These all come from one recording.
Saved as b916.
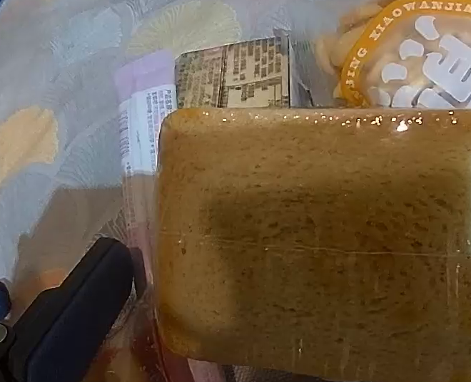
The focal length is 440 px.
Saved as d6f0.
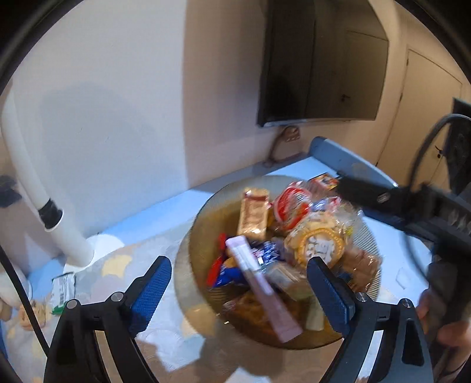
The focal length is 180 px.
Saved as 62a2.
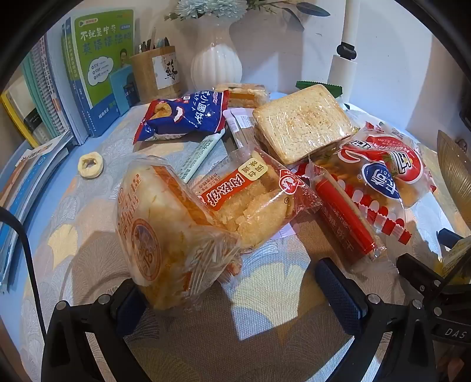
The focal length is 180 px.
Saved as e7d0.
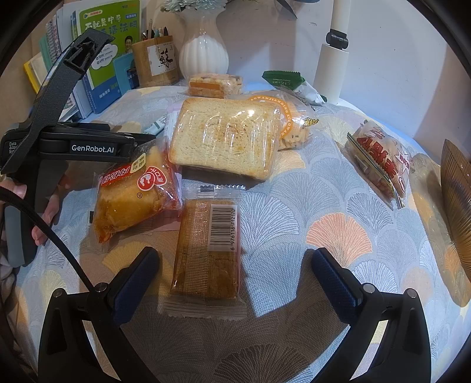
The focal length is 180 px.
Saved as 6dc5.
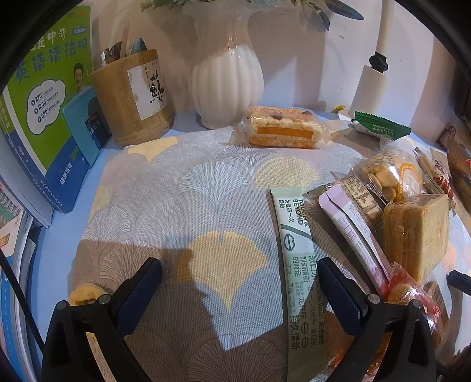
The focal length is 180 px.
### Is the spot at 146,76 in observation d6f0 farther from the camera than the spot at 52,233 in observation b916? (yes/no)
yes

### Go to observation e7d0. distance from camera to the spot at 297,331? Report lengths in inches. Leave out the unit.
2.9

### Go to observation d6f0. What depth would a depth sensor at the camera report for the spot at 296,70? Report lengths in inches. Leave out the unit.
8.4

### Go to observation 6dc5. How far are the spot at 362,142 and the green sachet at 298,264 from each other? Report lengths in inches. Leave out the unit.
7.0

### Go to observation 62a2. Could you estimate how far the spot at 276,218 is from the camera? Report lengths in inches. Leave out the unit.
3.9

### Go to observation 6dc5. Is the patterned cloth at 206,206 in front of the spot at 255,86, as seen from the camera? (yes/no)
yes

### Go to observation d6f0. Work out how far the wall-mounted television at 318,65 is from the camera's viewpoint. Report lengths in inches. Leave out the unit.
8.9

